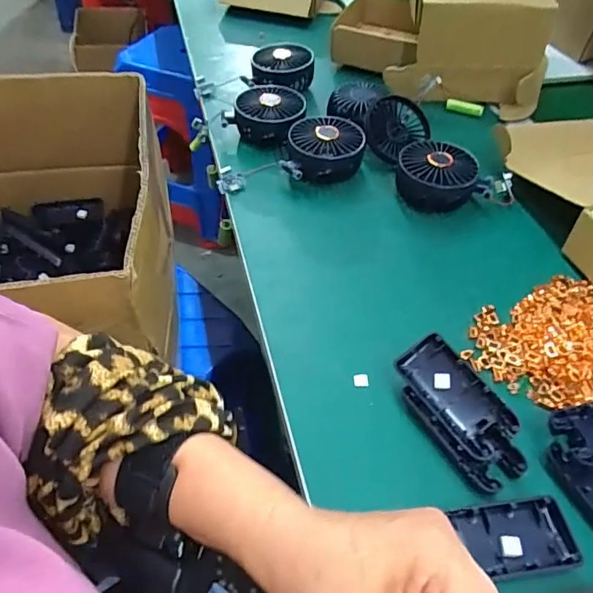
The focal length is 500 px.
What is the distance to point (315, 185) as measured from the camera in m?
0.576

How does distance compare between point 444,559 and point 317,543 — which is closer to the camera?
point 444,559

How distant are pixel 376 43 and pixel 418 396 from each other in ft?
1.795

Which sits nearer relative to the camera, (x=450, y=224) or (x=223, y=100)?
(x=450, y=224)

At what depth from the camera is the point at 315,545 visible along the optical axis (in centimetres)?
22.0

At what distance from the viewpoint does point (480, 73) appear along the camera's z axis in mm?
666

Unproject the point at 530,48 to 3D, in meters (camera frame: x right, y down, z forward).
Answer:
(0.297, -0.314, 0.632)

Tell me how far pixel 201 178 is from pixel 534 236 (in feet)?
3.412

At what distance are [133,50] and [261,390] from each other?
3.266 ft

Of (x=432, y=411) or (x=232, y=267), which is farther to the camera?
(x=232, y=267)

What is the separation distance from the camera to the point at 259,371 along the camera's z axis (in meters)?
0.703

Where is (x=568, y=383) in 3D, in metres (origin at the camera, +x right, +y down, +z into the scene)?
(0.220, 0.070, 0.404)

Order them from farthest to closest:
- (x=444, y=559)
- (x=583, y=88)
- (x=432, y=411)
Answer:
(x=583, y=88) → (x=432, y=411) → (x=444, y=559)

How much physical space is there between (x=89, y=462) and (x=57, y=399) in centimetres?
4.4

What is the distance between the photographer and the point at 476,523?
0.333m

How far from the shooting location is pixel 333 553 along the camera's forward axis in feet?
0.708

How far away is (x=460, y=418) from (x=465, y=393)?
0.019 m

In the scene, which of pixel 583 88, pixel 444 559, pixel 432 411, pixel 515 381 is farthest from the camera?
pixel 583 88

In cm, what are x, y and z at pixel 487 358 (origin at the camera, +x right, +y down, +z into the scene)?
(16.2, 5.2, 42.2)

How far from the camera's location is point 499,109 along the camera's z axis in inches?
26.81

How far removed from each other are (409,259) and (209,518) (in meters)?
0.335

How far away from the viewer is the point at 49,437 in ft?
0.881

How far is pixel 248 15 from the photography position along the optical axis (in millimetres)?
872
